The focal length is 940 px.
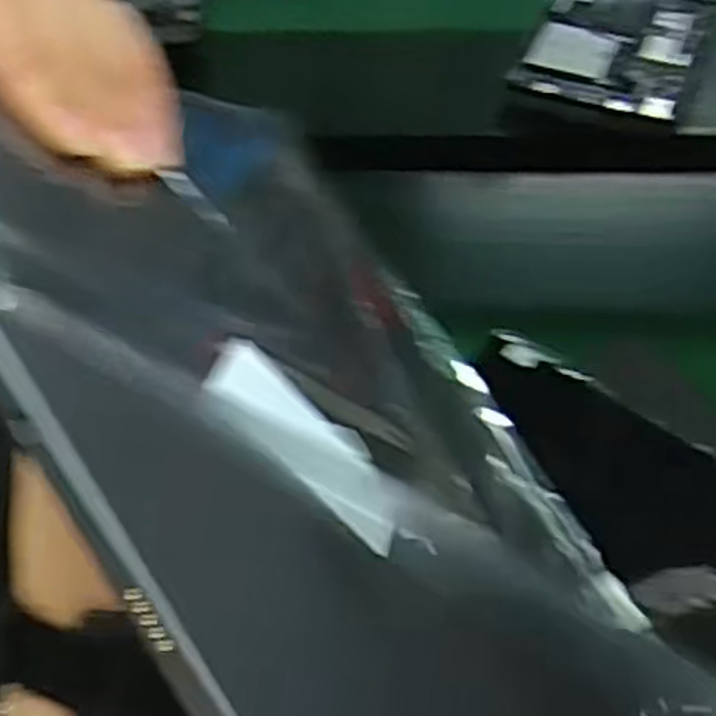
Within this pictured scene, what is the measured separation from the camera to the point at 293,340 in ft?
0.866

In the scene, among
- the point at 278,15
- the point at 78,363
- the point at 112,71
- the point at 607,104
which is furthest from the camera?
the point at 278,15

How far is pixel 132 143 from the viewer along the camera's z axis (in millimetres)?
226

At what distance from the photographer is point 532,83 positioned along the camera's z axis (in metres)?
0.950

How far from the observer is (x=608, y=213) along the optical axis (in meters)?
1.097

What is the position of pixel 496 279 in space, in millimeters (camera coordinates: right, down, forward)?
(178, -100, 1204)

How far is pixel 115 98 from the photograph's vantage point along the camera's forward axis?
0.745 ft

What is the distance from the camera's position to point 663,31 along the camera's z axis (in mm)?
1009

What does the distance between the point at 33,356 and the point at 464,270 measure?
3.552 feet

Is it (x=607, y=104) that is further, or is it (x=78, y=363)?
(x=607, y=104)

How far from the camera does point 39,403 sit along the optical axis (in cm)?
16.0

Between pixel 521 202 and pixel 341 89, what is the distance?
0.267m

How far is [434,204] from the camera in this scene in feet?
3.883

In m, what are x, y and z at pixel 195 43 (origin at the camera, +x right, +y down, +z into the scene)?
(-0.168, -0.325, 0.981)

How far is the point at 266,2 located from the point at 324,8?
0.257 ft

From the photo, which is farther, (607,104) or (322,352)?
(607,104)

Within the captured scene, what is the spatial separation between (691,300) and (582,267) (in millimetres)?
137

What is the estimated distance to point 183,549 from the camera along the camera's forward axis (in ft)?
0.559

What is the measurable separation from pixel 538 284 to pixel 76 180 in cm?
100.7

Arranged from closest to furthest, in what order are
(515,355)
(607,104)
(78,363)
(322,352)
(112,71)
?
(78,363) → (112,71) → (322,352) → (515,355) → (607,104)

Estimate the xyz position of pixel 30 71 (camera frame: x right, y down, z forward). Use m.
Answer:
(-0.073, -0.063, 0.210)

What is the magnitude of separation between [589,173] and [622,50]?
14.6 cm

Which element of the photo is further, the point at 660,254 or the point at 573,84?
the point at 660,254
